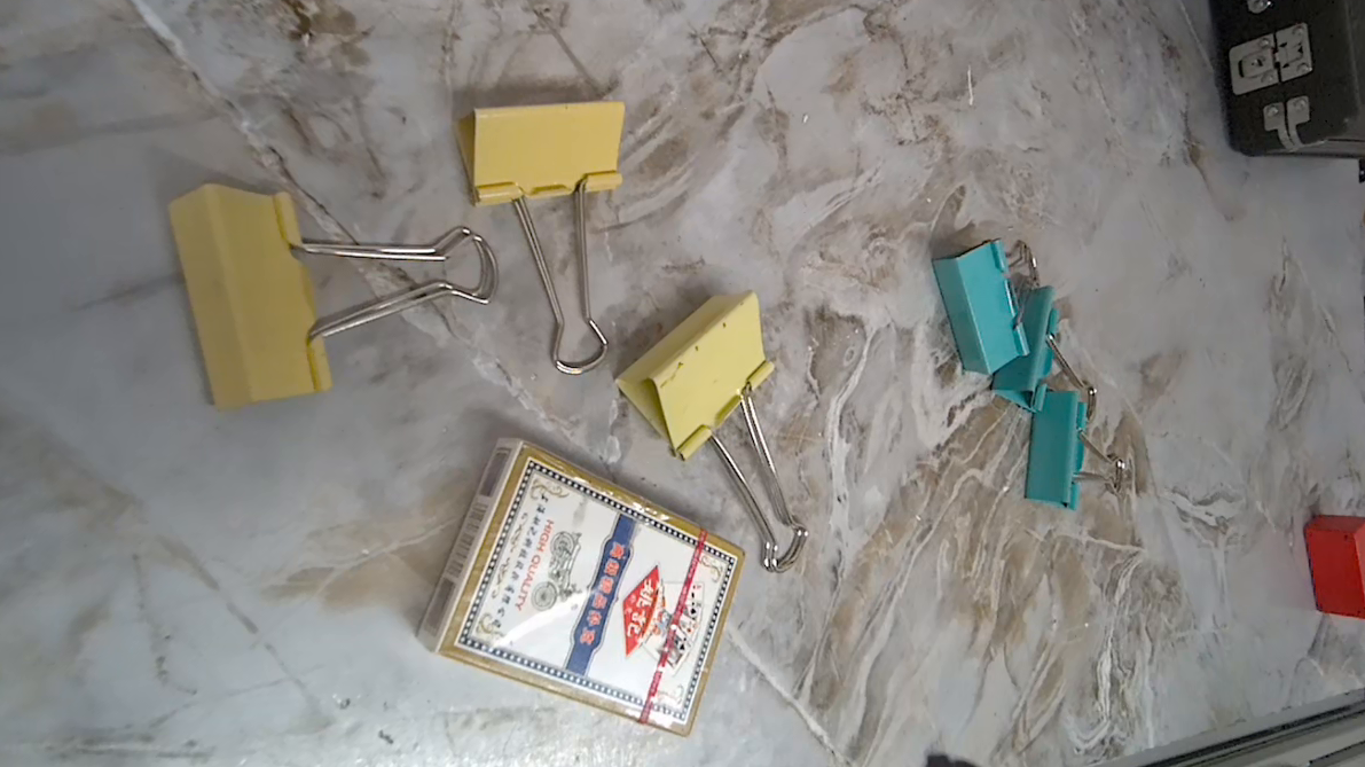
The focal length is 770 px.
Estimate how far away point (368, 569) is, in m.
0.215
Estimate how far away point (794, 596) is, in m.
0.294
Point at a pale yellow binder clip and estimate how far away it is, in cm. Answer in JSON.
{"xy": [695, 381], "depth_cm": 25.4}
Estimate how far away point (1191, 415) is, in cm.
45.6
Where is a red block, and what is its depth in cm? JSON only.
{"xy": [1343, 544], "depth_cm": 51.8}
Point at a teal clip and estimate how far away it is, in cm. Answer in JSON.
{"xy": [970, 275], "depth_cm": 32.6}
